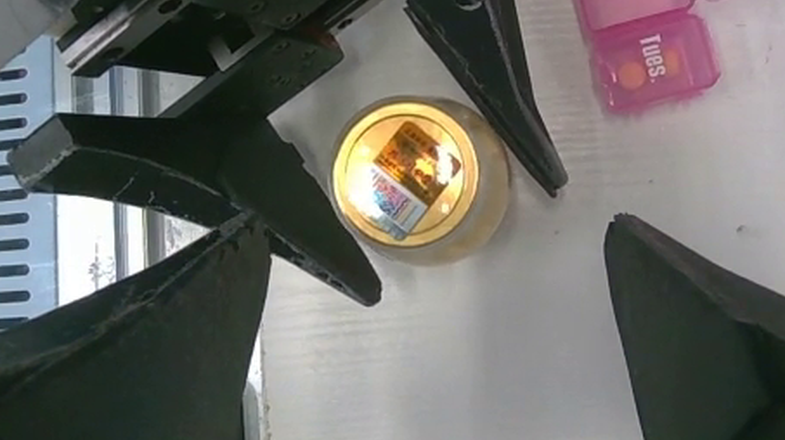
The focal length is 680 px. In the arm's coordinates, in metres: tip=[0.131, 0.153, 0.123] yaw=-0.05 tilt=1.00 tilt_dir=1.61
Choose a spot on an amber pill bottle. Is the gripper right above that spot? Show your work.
Amber pill bottle: at (416, 179)
Where the gripper would land: (446, 230)
Error right in the image ≈ -0.008 m
Error up in the image ≈ 0.013 m
Image right, in the arm's axes = (cos(yaw), sin(yaw)) = (cos(-0.05), sin(-0.05)) = (0.999, -0.050)
Image up, in the arm's axes = (-sin(yaw), cos(yaw)) = (0.050, 0.999)
Move = error right * image right + error up * image up = -0.008 * (0.999, -0.050) + 0.013 * (0.050, 0.999) = (-0.007, 0.013) m
Target = tip + move = (0.131, 0.153) + (-0.007, 0.013) = (0.124, 0.166) m
Distance to move = sqrt((-0.007)^2 + 0.013^2) = 0.015 m
Lined up (within 0.02 m)? 0.015 < 0.02, so yes
